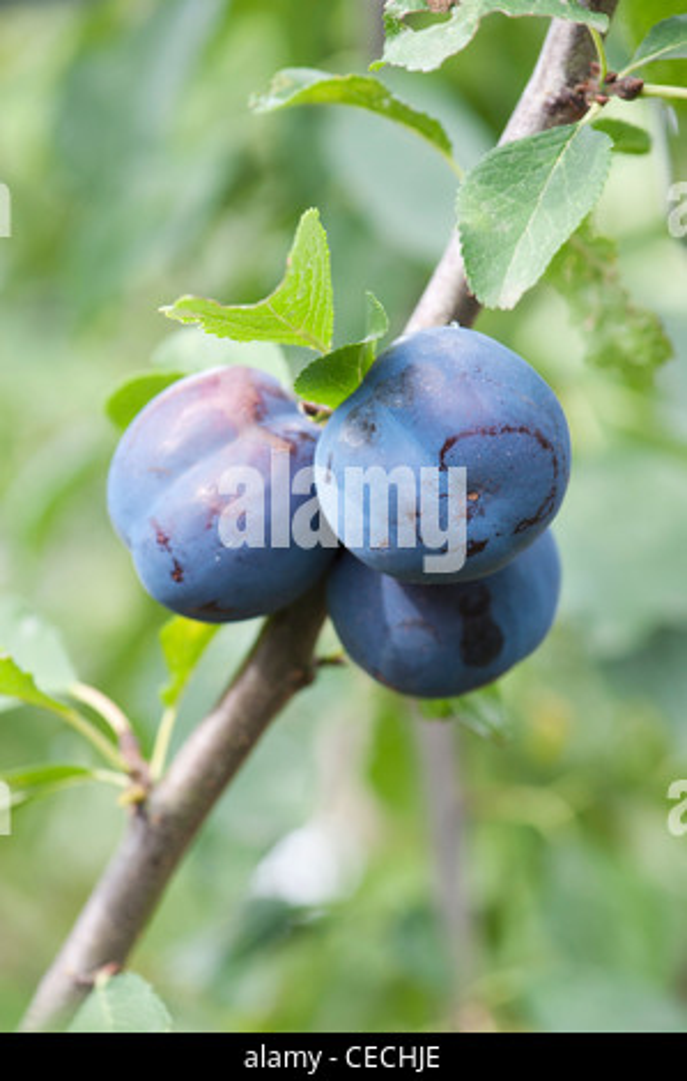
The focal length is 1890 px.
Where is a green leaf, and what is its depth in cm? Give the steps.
Position in the image: (348, 95)
Endpoints: (272, 81), (449, 139)
Span in the image = sqrt((449 - 272)^2 + (139 - 81)^2) = 186 px
Real span: about 3.5 cm
Distance from the camera = focal length * real span / span in the image = 1890 * 3.5 / 186 = 35.6 cm
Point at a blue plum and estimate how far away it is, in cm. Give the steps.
Position in the image: (440, 435)
Endpoints: (338, 537), (541, 378)
Span in the image = sqrt((541 - 338)^2 + (537 - 378)^2) = 258 px
Real span: about 4.2 cm
Distance from the camera = focal length * real span / span in the image = 1890 * 4.2 / 258 = 30.8 cm
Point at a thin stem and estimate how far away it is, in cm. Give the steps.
Position in the image: (116, 725)
Endpoints: (83, 684), (148, 780)
Span in the image = sqrt((148 - 83)^2 + (780 - 684)^2) = 116 px
Real span: about 2.4 cm
Distance from the camera = focal length * real span / span in the image = 1890 * 2.4 / 116 = 39.1 cm
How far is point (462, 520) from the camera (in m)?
0.31
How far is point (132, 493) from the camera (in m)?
0.35
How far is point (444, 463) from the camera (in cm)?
31.0
